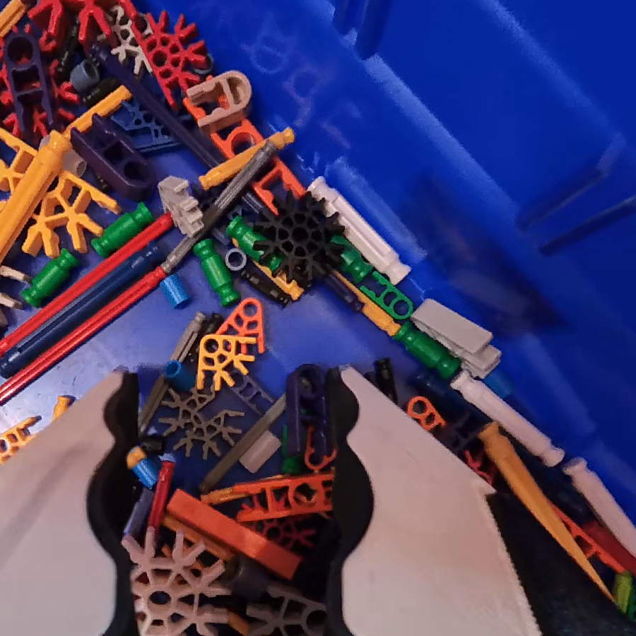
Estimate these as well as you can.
- Find the distance between pixel (98, 37) and pixel (245, 317).
1. 156 mm
2. 80 mm
- 2
- Which lies at the greater depth: pixel (155, 51) or pixel (524, 161)?
1. pixel (155, 51)
2. pixel (524, 161)
- 1
- From this vantage point, how far off is pixel (98, 37)?
1. 38 mm
2. 77 mm
3. 156 mm
4. 18 mm
- 3
